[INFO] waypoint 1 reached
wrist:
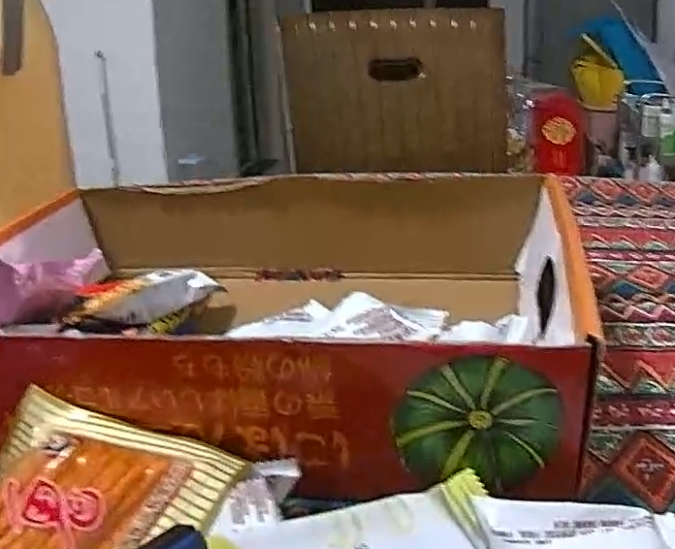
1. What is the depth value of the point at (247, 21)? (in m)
Roughly 3.86 m.
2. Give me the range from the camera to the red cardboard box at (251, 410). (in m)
It's roughly 0.25 m from the lens.
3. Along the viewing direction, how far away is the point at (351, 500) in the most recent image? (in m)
That's 0.26 m.
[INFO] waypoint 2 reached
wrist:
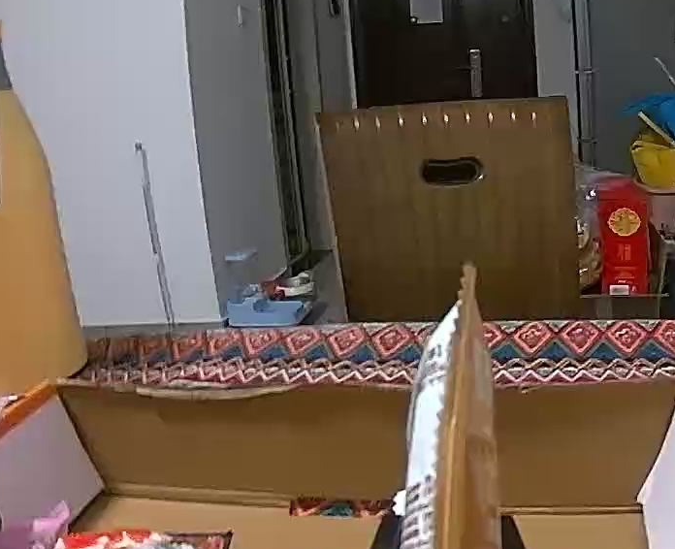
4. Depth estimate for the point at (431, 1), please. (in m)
About 4.49 m from the camera.
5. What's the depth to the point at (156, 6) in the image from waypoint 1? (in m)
It's roughly 2.73 m from the lens.
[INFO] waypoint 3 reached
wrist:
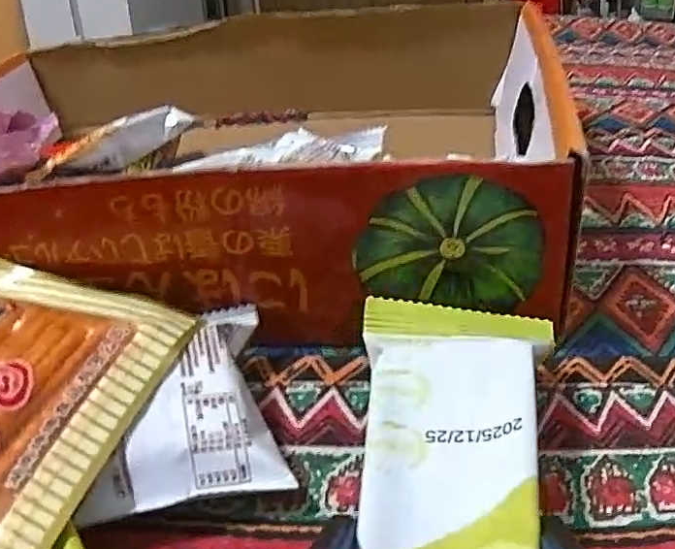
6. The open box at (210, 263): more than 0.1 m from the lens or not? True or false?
True
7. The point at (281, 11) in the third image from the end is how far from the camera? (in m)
Estimated at 4.27 m.
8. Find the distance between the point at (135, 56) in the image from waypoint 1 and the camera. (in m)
2.77 m from the camera.
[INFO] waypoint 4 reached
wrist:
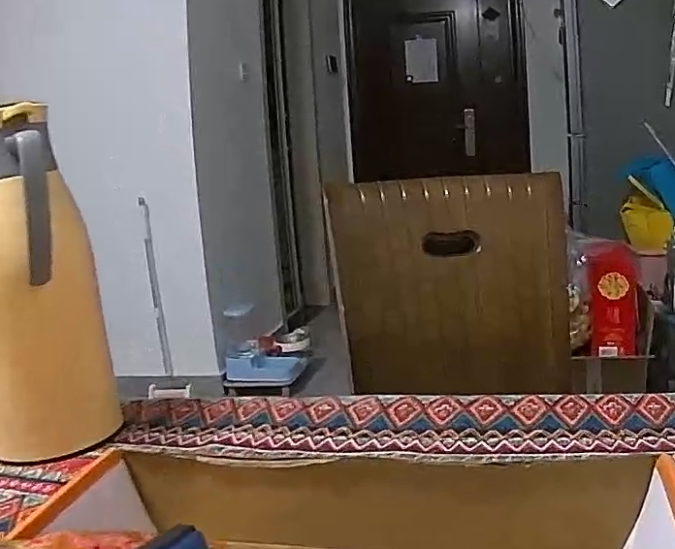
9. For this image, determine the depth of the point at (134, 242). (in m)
I'd say 2.94 m.
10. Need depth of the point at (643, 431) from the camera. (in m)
It's roughly 0.52 m from the lens.
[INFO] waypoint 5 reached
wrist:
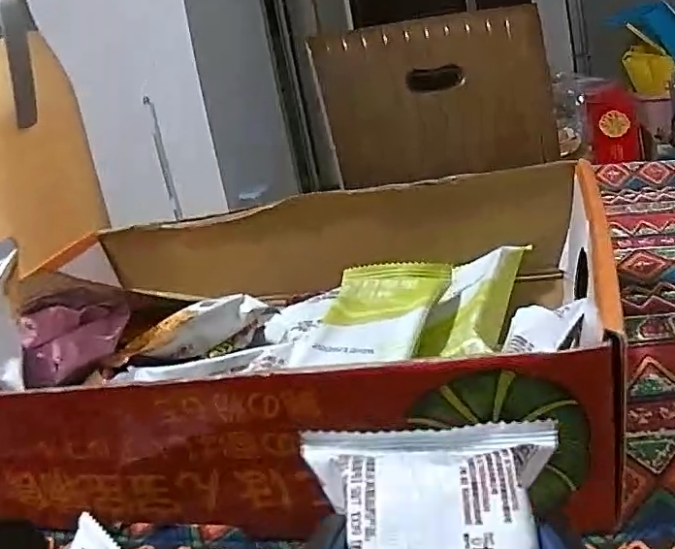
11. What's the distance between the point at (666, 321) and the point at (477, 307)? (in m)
Around 0.10 m.
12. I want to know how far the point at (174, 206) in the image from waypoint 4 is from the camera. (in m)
Roughly 2.86 m from the viewpoint.
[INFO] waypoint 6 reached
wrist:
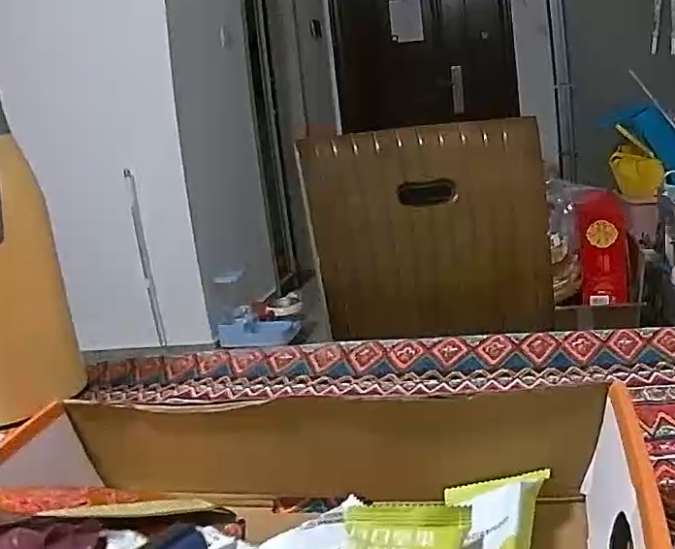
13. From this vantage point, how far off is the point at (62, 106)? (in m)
About 2.86 m from the camera.
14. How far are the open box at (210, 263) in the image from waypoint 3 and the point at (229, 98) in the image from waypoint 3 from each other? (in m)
0.23 m
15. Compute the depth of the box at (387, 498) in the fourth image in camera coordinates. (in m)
Close to 0.39 m.
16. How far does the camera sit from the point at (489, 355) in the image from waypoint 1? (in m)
I'd estimate 0.23 m.
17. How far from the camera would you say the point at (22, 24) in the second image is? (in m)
About 2.79 m.
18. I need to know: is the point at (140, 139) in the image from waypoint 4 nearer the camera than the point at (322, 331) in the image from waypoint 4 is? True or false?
True
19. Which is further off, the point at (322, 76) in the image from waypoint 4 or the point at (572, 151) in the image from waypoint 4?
My answer is the point at (322, 76) in the image from waypoint 4.
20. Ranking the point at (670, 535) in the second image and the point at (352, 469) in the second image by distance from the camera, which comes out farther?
Probably the point at (352, 469) in the second image.
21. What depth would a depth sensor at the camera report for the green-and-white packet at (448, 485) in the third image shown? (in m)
It's roughly 0.14 m from the lens.
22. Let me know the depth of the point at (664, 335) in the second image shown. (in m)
About 0.50 m.
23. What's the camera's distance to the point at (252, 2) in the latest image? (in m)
Around 3.63 m.
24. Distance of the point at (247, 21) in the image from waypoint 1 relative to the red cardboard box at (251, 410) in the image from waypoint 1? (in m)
Close to 3.93 m.
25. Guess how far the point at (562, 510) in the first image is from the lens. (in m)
Its depth is about 0.22 m.
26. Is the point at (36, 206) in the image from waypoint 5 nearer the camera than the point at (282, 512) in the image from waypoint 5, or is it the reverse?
Looks like the point at (282, 512) in the image from waypoint 5.
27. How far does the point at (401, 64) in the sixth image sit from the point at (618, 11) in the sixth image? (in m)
approx 2.18 m
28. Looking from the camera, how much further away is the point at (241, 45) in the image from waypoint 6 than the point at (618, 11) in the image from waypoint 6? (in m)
0.78 m farther.
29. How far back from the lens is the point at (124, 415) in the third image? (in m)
0.19 m from the camera.
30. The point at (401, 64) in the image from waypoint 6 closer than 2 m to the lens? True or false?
False
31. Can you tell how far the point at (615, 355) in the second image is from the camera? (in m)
Looks like 0.48 m.
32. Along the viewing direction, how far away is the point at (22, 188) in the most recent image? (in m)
Roughly 0.59 m.
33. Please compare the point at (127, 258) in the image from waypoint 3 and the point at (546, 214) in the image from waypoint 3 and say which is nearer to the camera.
It looks like the point at (546, 214) in the image from waypoint 3 is nearer.
